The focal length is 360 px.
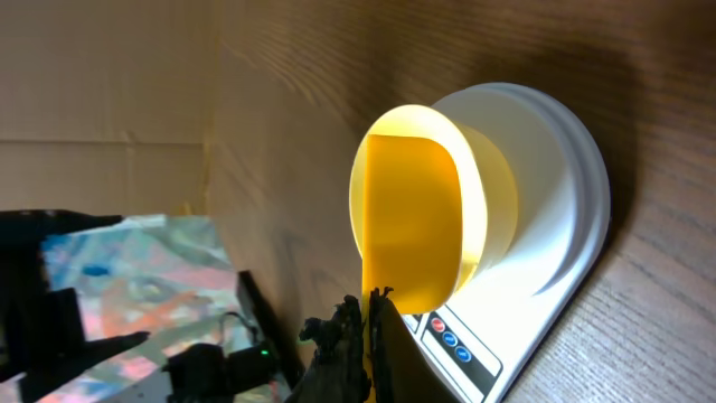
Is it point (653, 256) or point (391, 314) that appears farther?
point (653, 256)

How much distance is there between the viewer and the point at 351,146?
15.97 inches

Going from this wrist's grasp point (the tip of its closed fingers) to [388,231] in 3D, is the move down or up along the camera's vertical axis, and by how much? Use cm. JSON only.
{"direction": "up", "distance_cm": 2.5}

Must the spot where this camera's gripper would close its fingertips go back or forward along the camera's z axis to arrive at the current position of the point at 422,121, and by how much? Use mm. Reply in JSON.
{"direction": "forward", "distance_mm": 112}

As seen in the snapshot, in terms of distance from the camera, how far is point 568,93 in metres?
0.215

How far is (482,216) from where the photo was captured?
0.171 meters

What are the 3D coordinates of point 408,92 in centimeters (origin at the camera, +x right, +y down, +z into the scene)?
(4.9, -9.7, 32.7)

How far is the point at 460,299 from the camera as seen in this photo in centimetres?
26.4

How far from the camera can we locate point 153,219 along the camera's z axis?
37.66 inches

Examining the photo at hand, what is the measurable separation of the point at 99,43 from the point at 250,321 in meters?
0.629

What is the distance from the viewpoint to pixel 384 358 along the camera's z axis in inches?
2.61

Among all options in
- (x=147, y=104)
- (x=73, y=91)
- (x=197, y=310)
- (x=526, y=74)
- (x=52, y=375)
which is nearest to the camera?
(x=526, y=74)

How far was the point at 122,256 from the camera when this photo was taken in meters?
0.962

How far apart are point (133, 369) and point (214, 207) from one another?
0.596 metres

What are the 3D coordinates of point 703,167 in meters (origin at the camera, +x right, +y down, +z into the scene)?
(0.164, -0.015, 0.169)

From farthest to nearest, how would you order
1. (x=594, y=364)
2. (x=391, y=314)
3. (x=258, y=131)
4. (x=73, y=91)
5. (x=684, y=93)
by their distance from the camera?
(x=73, y=91) → (x=258, y=131) → (x=594, y=364) → (x=684, y=93) → (x=391, y=314)

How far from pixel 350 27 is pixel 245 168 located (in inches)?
15.53

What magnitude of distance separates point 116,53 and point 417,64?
719 millimetres

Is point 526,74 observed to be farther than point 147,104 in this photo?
No

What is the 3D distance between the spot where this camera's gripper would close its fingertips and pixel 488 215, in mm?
103

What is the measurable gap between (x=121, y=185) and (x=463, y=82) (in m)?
0.877

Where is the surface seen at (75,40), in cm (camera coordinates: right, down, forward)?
(-54.5, -31.0, 70.2)

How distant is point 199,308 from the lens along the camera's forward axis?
118.9 centimetres

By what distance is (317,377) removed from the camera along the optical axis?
64 mm

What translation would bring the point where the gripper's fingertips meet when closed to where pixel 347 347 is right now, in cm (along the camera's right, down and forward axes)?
(-0.1, -0.5, -2.2)

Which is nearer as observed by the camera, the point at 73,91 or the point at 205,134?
the point at 73,91

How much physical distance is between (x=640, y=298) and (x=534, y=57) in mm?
154
